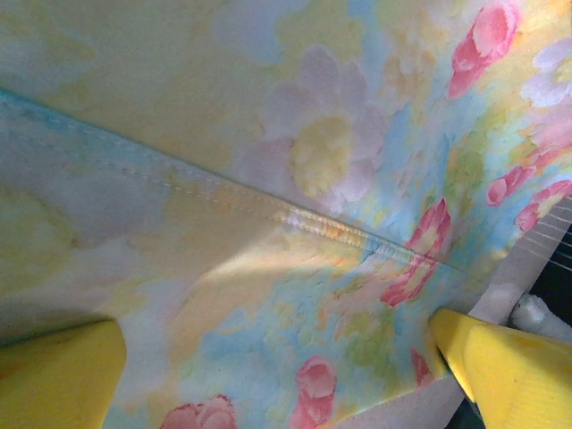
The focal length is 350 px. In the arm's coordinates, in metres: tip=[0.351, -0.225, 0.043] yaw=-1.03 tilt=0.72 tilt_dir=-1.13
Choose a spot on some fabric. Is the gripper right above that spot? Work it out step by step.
Fabric: at (382, 142)
Spot straight below the gripper: (235, 288)
Offset right in the picture ≈ 0.063 m
Offset up in the picture ≈ 0.035 m
Picture right, in the arm's axes = (cos(yaw), sin(yaw)) = (cos(-1.03), sin(-1.03)) = (0.515, -0.857)
Picture up, in the arm's axes = (-sin(yaw), cos(yaw)) = (0.857, 0.515)
Move = offset right × picture right + offset up × picture up = 0.063 × (0.515, -0.857) + 0.035 × (0.857, 0.515) = (0.062, -0.036) m
New position = tip + move = (0.351, -0.225) + (0.062, -0.036) = (0.413, -0.261) m
Distance to move = √(0.062² + (-0.036)²) = 0.072 m
Lined up (within 0.02 m)? 0.072 ≥ 0.02, so no
